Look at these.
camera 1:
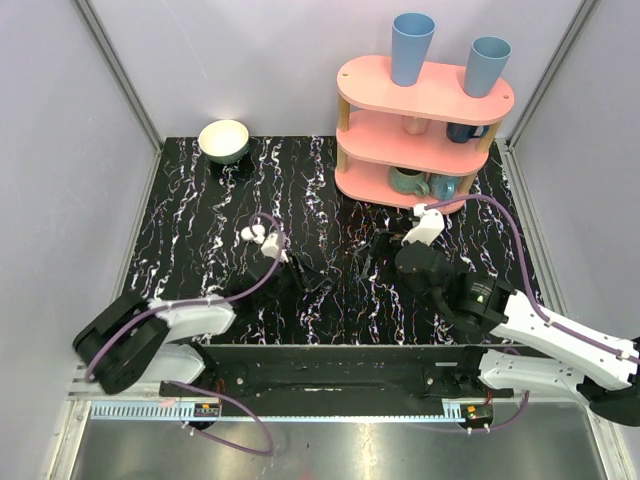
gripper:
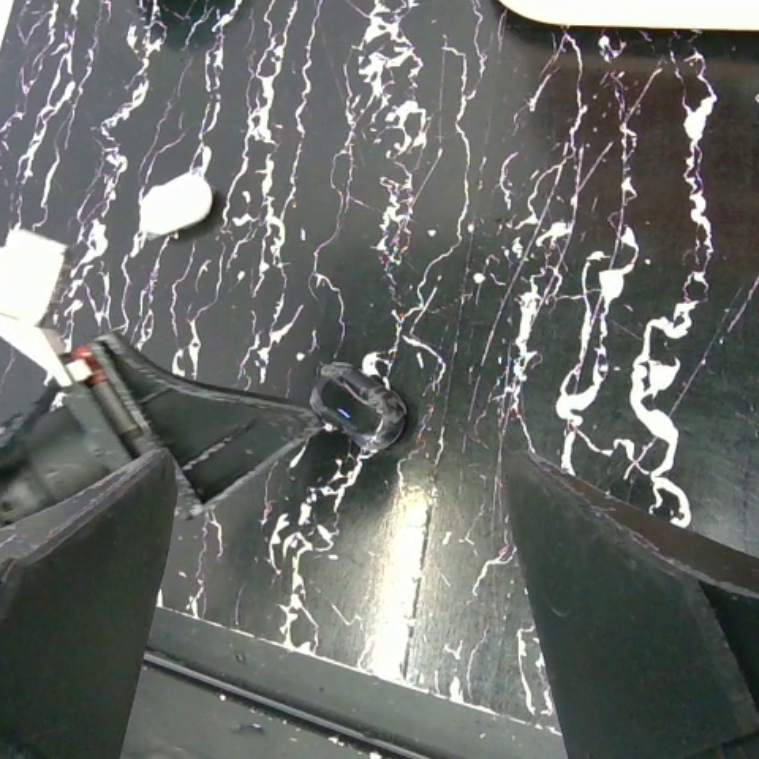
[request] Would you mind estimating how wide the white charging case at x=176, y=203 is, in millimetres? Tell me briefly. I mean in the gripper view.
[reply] Around 43 mm, I'd say.
